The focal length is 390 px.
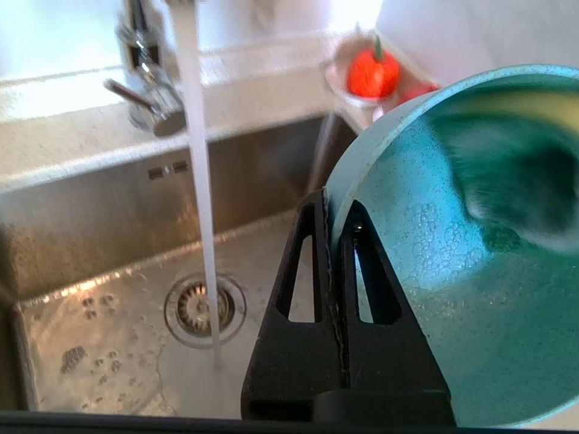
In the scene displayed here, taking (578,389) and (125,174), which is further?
(125,174)

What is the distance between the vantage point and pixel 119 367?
0.497 m

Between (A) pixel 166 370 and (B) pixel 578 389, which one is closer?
(B) pixel 578 389

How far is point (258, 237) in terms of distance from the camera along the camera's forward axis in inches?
25.38

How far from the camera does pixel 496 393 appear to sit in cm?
13.7

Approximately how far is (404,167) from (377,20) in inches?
21.97

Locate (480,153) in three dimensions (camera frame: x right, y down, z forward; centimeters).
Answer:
(7.6, -2.5, 15.6)

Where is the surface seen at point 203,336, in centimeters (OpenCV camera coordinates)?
(-11.7, 16.6, 54.1)

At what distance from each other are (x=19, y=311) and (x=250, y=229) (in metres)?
0.331

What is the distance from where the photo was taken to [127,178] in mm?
457

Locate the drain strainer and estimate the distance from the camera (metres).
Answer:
(199, 308), 0.563 metres

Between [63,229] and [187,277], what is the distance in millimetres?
189

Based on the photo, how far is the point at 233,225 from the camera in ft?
1.973

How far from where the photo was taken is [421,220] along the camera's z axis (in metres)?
0.172

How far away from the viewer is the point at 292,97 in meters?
0.557

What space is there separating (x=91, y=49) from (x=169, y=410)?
17.05 inches

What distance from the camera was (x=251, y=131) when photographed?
0.507 metres
